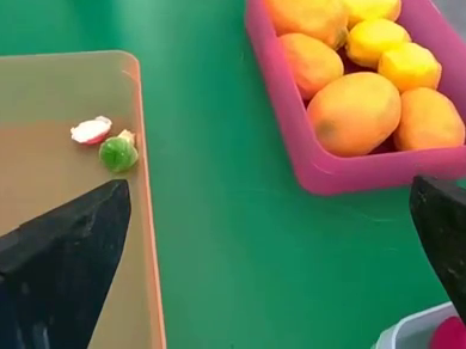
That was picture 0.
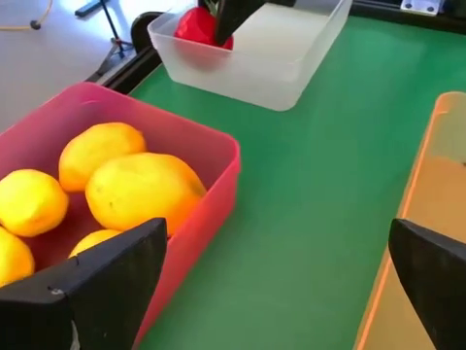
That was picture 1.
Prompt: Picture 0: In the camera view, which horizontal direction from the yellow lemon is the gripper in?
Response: left

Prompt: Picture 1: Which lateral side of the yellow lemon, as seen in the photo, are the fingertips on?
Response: right

